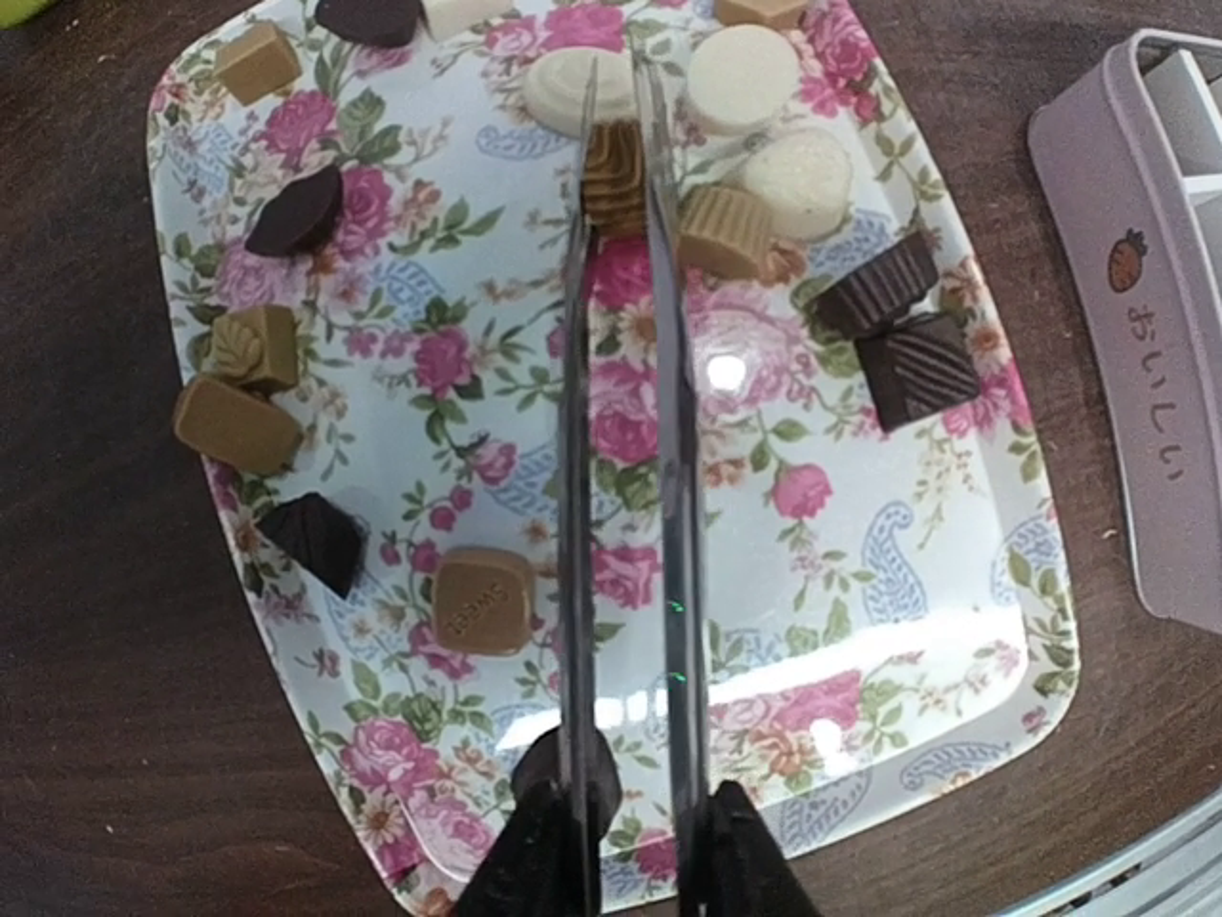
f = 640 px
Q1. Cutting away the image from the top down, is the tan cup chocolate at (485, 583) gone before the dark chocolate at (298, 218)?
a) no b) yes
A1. a

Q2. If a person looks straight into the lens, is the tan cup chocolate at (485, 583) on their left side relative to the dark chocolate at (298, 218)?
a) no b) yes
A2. b

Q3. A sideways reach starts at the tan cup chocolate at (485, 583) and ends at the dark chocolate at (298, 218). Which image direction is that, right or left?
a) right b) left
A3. b

